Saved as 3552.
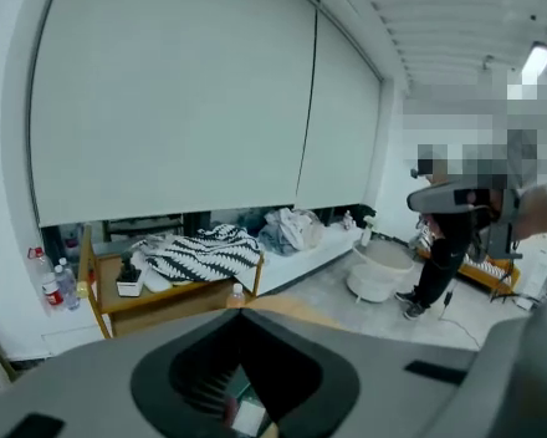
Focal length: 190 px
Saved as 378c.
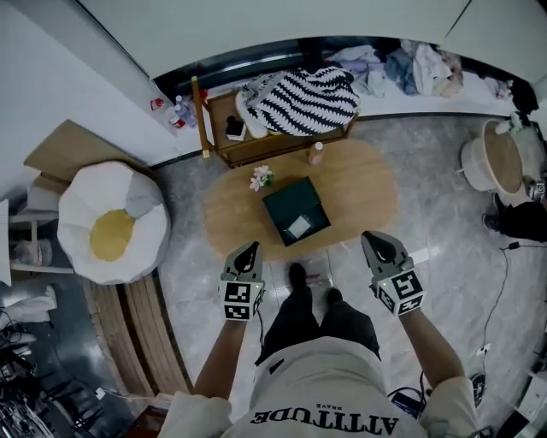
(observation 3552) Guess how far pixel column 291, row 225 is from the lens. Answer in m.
1.57 m
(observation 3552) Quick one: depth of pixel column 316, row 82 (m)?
1.42 m
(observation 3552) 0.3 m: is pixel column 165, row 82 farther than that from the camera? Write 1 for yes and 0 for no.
1
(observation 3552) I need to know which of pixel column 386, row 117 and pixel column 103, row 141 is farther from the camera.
pixel column 386, row 117
